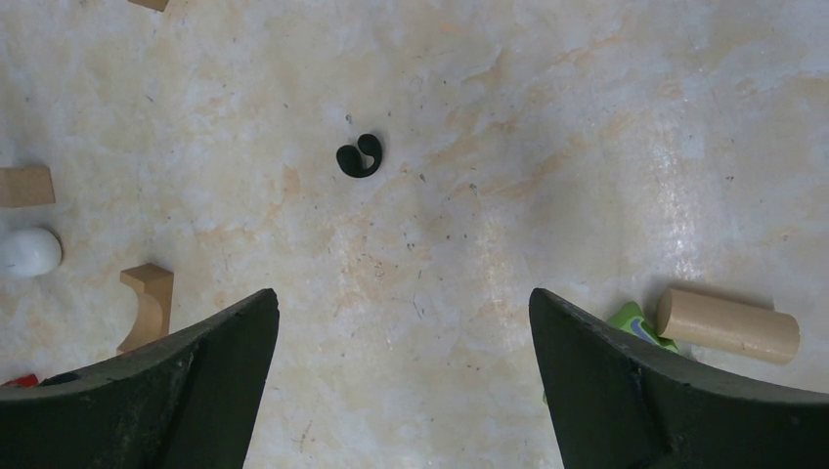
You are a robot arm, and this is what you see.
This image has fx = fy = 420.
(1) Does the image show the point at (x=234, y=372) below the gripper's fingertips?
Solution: yes
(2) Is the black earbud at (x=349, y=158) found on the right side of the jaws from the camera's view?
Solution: no
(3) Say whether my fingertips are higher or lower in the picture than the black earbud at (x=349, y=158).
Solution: lower
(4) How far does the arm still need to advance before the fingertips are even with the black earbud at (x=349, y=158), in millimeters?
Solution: 111 millimeters
